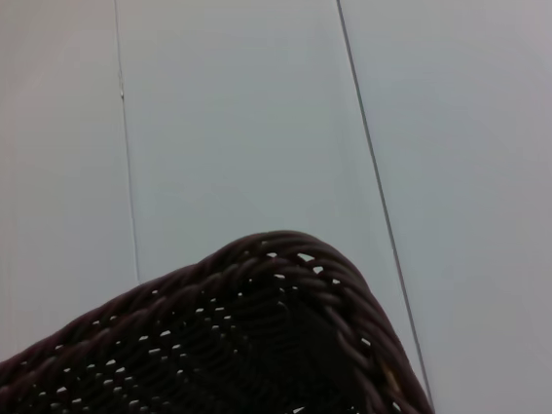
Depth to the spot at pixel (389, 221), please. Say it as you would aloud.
Fifty-two centimetres.

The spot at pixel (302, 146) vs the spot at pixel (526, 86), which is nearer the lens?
The spot at pixel (526, 86).

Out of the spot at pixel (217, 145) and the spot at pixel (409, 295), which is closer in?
The spot at pixel (409, 295).

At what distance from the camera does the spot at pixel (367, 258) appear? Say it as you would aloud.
Fifty-three centimetres.

